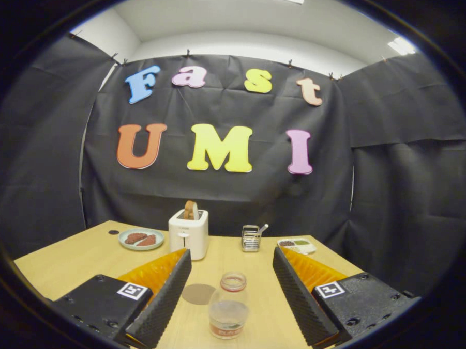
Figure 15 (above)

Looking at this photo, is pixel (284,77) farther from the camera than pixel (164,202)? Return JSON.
{"value": true}
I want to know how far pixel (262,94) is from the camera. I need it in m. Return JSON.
{"value_m": 0.977}
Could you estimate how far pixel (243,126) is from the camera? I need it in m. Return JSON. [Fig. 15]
{"value_m": 0.936}
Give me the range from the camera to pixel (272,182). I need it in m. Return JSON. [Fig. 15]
{"value_m": 0.897}
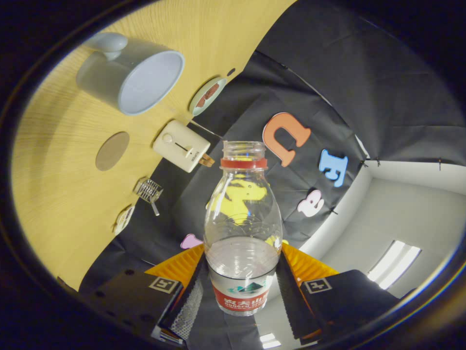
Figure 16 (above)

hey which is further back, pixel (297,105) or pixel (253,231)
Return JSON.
{"value": "pixel (297,105)"}
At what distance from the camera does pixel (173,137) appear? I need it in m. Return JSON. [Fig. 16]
{"value_m": 0.451}
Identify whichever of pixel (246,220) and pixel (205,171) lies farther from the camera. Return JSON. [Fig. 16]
{"value": "pixel (205,171)"}
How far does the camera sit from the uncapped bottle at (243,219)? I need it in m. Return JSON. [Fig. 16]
{"value_m": 0.098}
